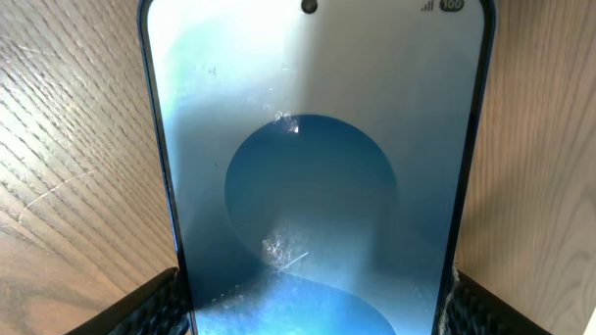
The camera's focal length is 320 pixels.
wrist-cam gripper alignment to the phone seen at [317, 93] = 1 millimeter right, 58 millimeters up
